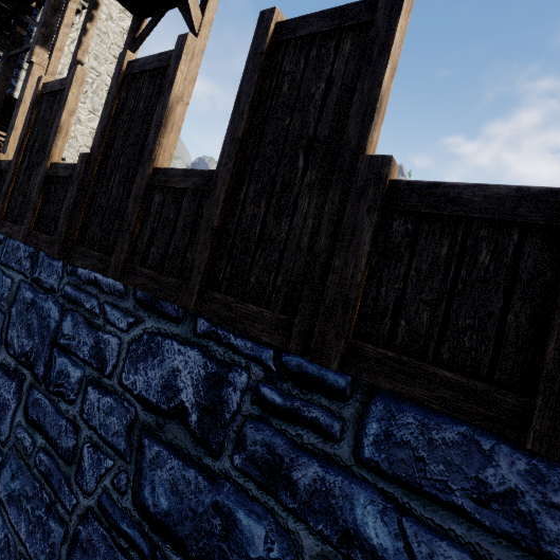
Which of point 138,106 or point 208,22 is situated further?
point 208,22

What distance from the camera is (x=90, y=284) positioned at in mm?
3192

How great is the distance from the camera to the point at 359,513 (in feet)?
5.37

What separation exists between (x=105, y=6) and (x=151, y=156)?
17446 mm

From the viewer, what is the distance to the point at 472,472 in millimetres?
1422

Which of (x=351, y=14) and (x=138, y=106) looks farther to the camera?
(x=138, y=106)

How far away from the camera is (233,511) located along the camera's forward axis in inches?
79.0

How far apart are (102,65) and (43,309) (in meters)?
16.2

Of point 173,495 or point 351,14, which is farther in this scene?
point 173,495

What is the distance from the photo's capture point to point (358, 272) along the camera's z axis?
1.67 m

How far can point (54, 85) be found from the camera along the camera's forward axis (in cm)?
427

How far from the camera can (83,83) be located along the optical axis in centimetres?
401

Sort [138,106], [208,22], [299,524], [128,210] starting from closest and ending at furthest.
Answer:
[299,524] < [128,210] < [138,106] < [208,22]

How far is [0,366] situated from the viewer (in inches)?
155

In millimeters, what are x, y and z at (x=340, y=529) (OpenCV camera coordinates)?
(287, 1183, 1675)

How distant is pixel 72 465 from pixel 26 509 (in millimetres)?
805

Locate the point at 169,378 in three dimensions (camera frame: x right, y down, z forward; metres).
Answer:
(-0.78, 0.69, 2.44)

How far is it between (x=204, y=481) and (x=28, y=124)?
503 centimetres

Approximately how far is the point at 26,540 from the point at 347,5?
15.9ft

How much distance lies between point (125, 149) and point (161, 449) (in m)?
2.58

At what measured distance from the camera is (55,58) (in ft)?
37.8

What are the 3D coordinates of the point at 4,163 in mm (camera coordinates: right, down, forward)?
(-3924, -1669, 4776)

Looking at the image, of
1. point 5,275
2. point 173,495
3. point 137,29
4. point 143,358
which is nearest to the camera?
point 173,495
